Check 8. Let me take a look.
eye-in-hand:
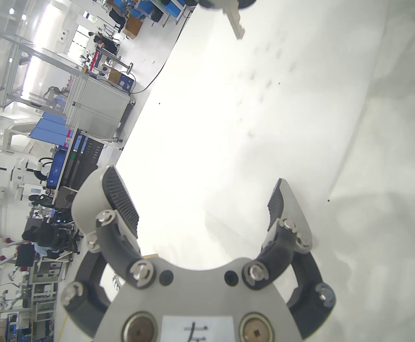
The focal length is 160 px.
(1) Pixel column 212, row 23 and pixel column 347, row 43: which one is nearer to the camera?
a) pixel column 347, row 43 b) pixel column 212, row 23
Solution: a
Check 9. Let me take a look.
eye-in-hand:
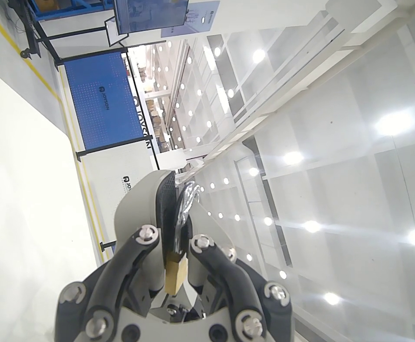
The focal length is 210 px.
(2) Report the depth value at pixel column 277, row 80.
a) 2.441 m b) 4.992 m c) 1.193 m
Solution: b
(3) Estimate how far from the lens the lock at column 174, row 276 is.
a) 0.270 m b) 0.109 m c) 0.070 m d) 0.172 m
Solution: b
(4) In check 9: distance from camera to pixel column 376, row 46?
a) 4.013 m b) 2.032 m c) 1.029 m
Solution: a
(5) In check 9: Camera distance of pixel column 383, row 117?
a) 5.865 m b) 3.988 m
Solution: b
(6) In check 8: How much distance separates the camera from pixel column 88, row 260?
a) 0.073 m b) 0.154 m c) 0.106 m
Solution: a
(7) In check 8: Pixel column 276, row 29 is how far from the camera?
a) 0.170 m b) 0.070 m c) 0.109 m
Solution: a
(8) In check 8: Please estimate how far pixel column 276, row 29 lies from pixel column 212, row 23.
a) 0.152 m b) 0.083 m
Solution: a
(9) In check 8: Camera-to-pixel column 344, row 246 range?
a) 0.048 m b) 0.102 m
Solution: b
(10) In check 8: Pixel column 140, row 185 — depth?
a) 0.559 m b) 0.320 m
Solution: b
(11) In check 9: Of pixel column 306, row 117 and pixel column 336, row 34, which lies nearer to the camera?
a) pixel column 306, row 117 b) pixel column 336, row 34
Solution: b
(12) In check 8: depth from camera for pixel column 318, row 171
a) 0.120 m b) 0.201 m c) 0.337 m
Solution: a
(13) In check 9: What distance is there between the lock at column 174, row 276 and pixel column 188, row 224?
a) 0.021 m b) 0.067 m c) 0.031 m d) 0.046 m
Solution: c
